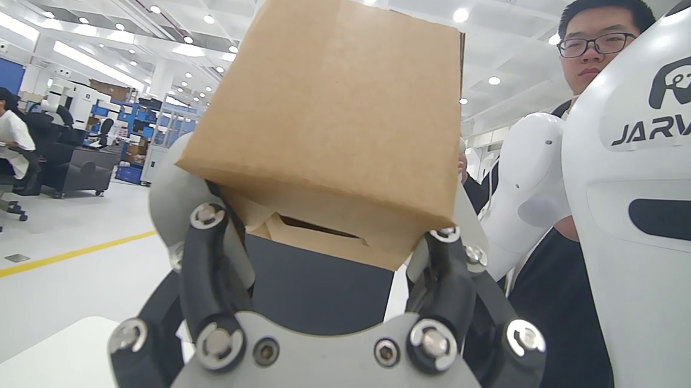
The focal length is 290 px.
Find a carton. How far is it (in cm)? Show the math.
Pixel: (327, 135)
Opposite edges: (213, 96), (456, 157)
Span in pixels = √((456 - 213)² + (157 - 96)²) = 251 px
True span ≈ 7.9 cm
Distance = focal length · true span / span in pixels = 290 · 7.9 / 251 = 9.1 cm
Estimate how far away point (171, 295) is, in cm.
7.9
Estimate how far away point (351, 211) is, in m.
0.088
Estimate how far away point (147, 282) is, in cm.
210.2
